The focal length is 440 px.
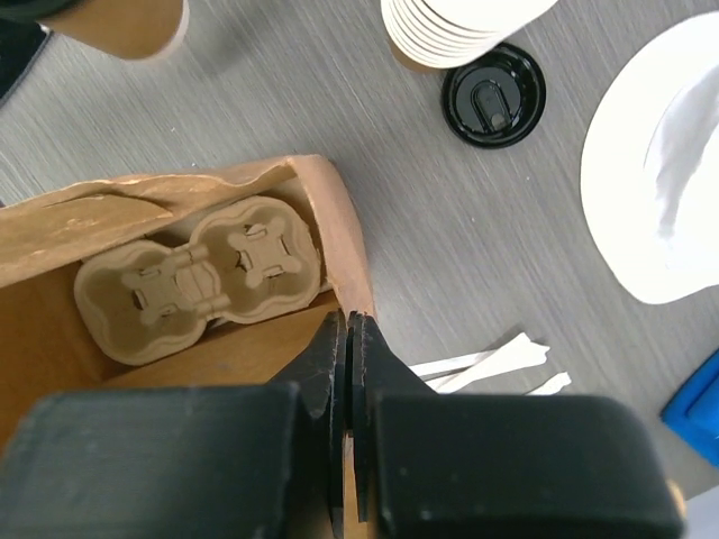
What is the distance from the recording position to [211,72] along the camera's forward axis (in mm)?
387

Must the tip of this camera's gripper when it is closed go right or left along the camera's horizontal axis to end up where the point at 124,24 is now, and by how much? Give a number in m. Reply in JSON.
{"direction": "left", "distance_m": 0.123}

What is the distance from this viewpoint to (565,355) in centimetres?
45.7

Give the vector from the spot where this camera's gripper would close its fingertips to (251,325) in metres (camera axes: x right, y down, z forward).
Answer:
(-0.097, 0.033, 0.251)

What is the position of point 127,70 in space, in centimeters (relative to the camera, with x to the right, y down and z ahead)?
(-20.7, -17.6, 38.5)

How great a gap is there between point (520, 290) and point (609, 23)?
0.254 metres

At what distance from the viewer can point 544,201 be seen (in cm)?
42.1

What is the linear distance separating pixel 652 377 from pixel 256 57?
51.1 cm

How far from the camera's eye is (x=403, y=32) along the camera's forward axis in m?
0.275

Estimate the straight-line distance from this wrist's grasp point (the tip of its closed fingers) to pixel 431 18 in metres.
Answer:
0.164

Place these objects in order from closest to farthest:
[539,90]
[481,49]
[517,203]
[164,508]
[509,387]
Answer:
[164,508] < [481,49] < [539,90] < [517,203] < [509,387]

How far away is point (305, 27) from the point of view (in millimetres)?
382

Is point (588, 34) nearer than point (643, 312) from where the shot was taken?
Yes

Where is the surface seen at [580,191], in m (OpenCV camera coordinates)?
(0.210, -0.075, 0.420)

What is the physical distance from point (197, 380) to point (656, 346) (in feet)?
1.514

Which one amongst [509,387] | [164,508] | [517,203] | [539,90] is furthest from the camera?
[509,387]

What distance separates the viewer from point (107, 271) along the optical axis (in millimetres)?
382

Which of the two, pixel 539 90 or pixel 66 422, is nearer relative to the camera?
pixel 66 422

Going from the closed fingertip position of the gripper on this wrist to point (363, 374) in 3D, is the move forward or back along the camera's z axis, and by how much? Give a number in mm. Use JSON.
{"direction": "back", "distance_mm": 59}

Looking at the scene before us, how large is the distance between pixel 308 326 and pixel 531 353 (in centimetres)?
23.4

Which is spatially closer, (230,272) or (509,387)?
(230,272)

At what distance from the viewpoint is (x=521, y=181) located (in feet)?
1.366

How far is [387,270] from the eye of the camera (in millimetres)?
431

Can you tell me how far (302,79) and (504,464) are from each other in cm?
40.9

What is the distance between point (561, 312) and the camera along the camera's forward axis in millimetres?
446

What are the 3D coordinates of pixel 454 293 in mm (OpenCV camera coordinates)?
(93, 24, 439)

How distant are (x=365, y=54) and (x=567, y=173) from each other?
0.219 metres
